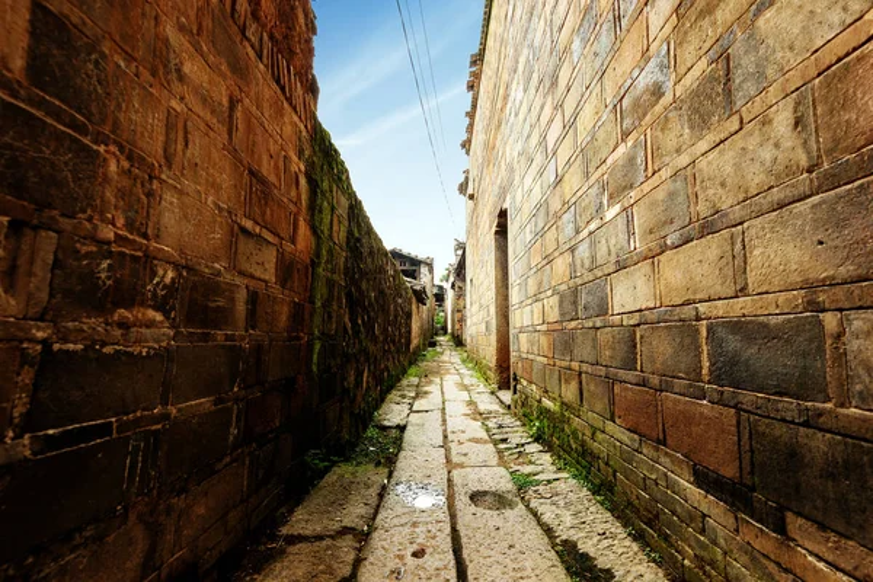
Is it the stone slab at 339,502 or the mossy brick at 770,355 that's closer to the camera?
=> the mossy brick
